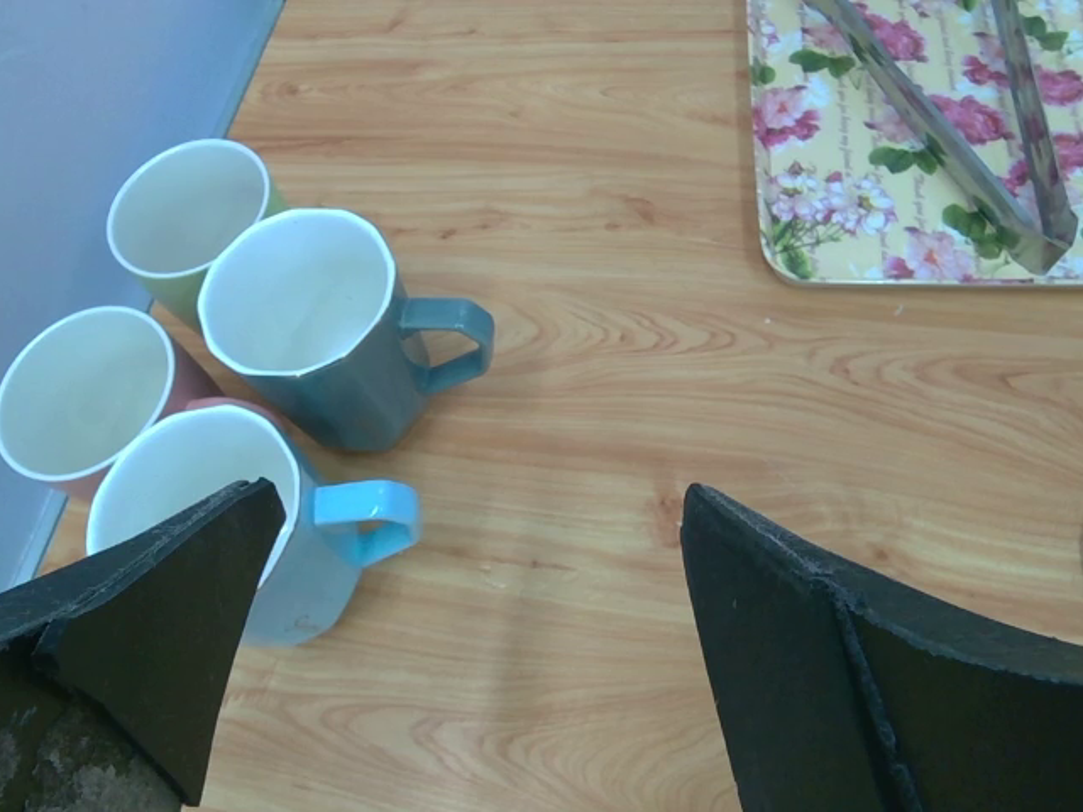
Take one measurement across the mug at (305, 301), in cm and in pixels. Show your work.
Real size ≈ 11.0 cm
Edges: (232, 245), (429, 396)
Apparent size = √((429 − 232)² + (396 − 245)²) = 248 px
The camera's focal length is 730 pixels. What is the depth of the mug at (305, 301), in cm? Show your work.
Depth = focal length × real size / apparent size = 730 × 11.0 / 248 = 32.4 cm
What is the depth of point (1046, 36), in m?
0.416
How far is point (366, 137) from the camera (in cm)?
48.0
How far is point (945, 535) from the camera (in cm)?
32.0
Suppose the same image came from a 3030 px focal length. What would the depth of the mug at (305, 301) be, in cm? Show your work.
Depth = focal length × real size / apparent size = 3030 × 11.0 / 248 = 134.4 cm
